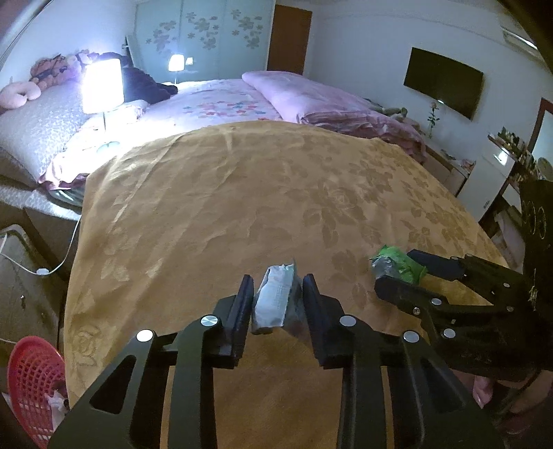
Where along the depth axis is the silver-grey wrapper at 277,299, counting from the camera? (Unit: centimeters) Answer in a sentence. From where the picture was taken, the silver-grey wrapper at 277,299 is about 9.9 cm away.
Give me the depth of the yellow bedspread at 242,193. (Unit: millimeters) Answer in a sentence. The distance from the camera to the yellow bedspread at 242,193 is 221 mm.
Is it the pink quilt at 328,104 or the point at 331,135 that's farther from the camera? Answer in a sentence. Given the pink quilt at 328,104 and the point at 331,135, the farther one from the lens is the pink quilt at 328,104.
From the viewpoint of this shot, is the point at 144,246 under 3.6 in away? No
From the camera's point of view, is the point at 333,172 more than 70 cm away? No
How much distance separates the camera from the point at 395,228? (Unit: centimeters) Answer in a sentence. The z-distance from the camera to the point at 395,228 is 22.1 cm.
